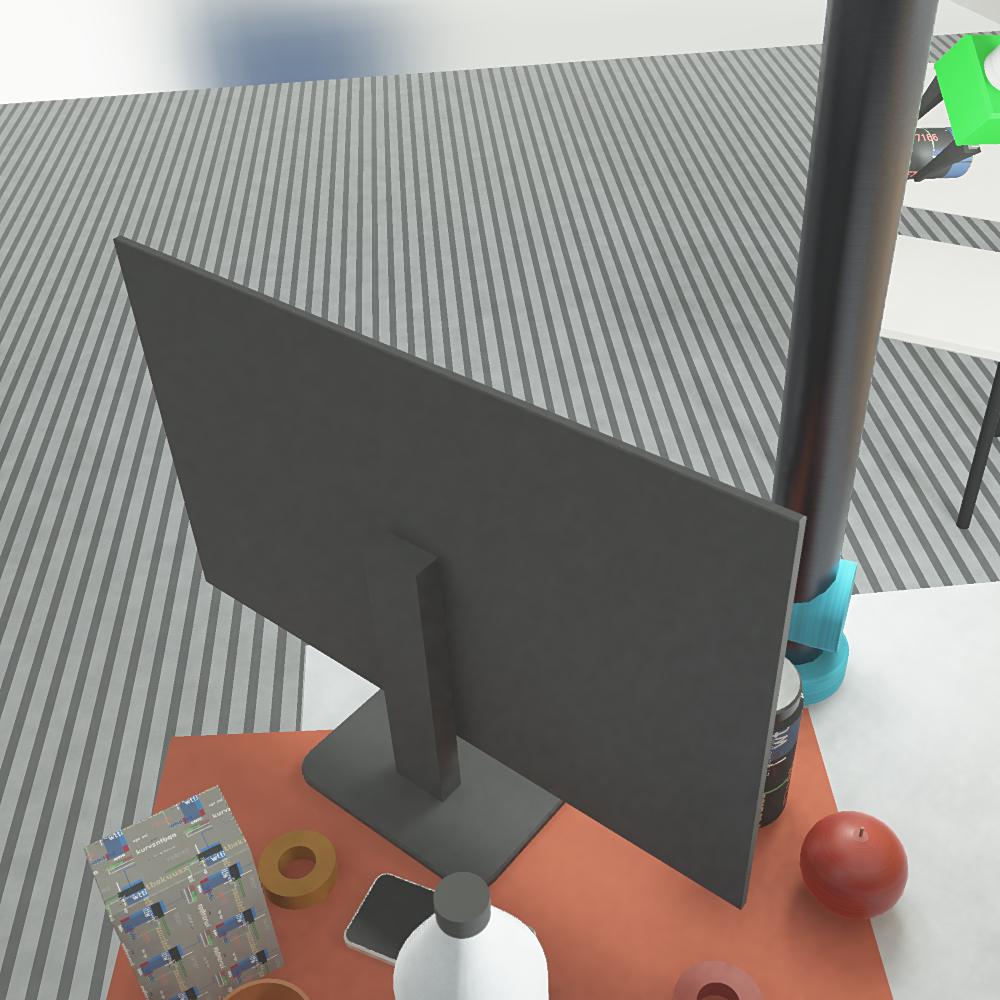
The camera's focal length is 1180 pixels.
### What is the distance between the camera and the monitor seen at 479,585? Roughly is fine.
87 cm

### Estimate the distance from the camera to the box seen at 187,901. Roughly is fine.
83 cm

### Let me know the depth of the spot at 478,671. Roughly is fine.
93 cm

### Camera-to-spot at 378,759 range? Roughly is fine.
108 cm

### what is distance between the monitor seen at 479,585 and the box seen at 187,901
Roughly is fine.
30 cm

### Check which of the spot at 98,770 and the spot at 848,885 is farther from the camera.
the spot at 98,770

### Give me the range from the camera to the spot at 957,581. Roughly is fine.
247 cm

